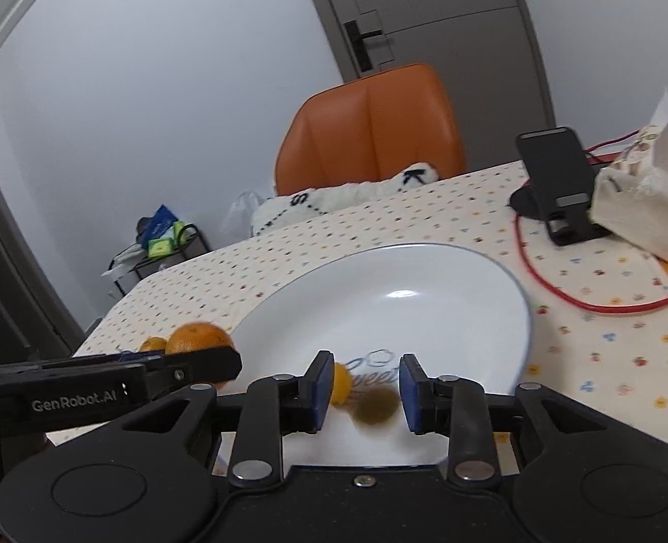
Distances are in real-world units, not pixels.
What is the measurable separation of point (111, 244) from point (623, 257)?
8.439 ft

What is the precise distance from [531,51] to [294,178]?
127.4cm

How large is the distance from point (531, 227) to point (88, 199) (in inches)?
97.97

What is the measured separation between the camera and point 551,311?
22.2cm

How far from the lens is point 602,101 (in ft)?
3.06

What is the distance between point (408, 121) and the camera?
2.337 feet

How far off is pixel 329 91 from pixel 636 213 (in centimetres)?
79.1

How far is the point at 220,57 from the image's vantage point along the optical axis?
1.53 metres

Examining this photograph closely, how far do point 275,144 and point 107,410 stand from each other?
1751 mm

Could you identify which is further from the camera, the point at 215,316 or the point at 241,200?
the point at 241,200

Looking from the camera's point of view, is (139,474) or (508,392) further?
(508,392)

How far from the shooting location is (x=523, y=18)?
4.009 ft

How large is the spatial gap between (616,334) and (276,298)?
24.7cm

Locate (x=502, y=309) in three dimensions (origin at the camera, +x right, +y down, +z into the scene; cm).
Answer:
(9.7, 2.2, 20.5)

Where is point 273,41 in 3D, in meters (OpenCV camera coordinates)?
(-0.290, -1.024, 1.469)

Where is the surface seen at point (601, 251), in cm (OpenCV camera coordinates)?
(20.8, -1.5, 24.4)

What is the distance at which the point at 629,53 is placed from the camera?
2.186 feet

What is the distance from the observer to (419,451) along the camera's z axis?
17.5 cm

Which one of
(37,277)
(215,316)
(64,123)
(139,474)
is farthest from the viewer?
(37,277)

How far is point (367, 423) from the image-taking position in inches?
8.10

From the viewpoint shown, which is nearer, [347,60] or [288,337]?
[288,337]

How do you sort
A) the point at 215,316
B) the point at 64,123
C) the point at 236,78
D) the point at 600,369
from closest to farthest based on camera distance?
1. the point at 600,369
2. the point at 215,316
3. the point at 236,78
4. the point at 64,123

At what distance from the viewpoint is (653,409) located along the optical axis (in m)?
0.13
